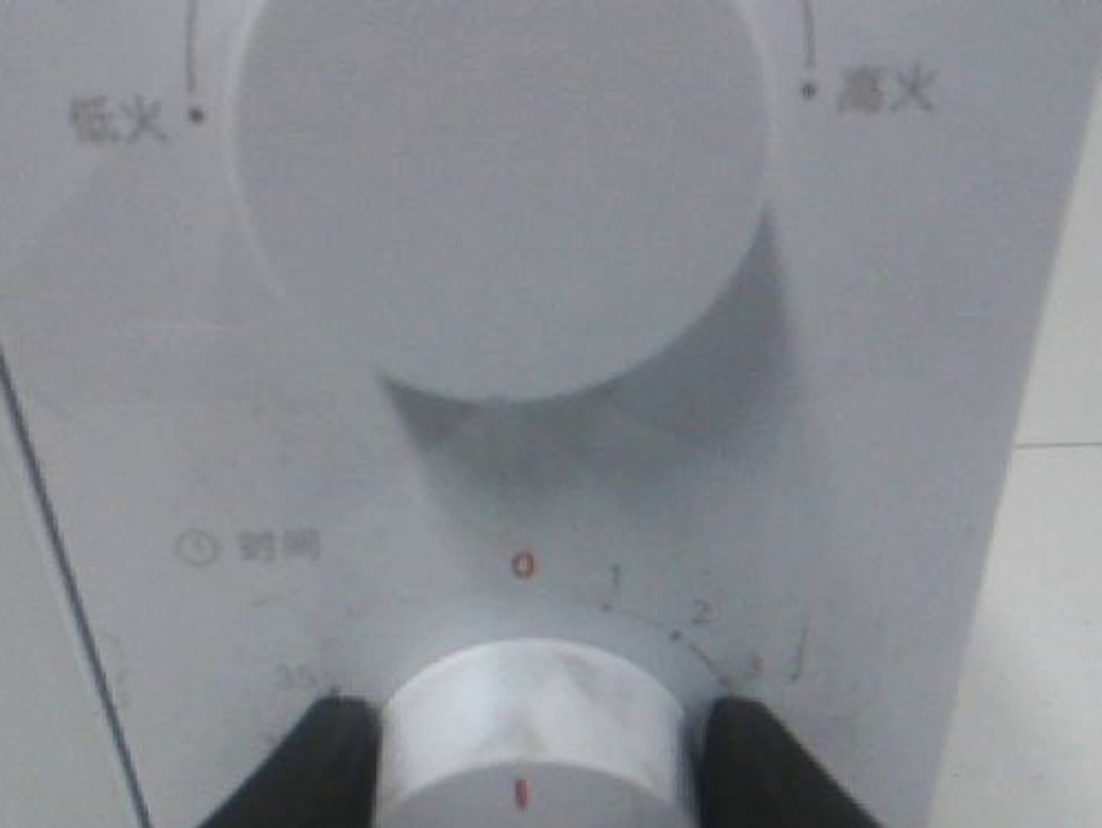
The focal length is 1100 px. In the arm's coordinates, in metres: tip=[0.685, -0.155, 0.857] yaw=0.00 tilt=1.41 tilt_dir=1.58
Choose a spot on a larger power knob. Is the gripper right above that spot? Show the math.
Larger power knob: pixel (501, 187)
Going straight down, the gripper lands at: (536, 779)
Error right in the image ≈ 0.000 m
Error up in the image ≈ -0.013 m, after correcting for the viewing angle (in raw pixels, the point is above the landing spot)
Image right, in the arm's axes = (cos(yaw), sin(yaw)) = (cos(0.00), sin(0.00)) = (1.000, 0.000)
Image up, in the arm's axes = (-sin(yaw), cos(yaw)) = (0.000, 1.000)
Move = error right · image right + error up · image up = 0.000 · (1.000, 0.000) + (-0.013) · (0.000, 1.000) = (0.000, -0.013) m
New position = tip + move = (0.685, -0.155) + (0.000, -0.013) = (0.685, -0.168) m
Length of the move = √(0.000² + (-0.013)²) = 0.013 m
Lined up (within 0.02 m)? 0.013 < 0.02, so yes
